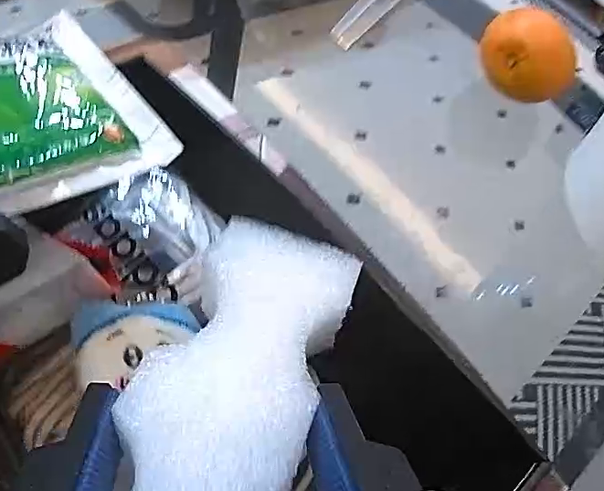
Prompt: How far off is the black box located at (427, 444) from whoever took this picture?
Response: Maybe 15.3 cm.

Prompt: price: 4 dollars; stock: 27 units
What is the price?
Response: The price is 4 dollars.

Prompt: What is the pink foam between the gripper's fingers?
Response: The foam is white, not pink.

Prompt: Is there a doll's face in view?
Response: Yes, a doll's face is partly visible behind the white foam.

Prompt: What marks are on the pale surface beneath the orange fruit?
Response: It has small dark diamond-like squares spaced across it.

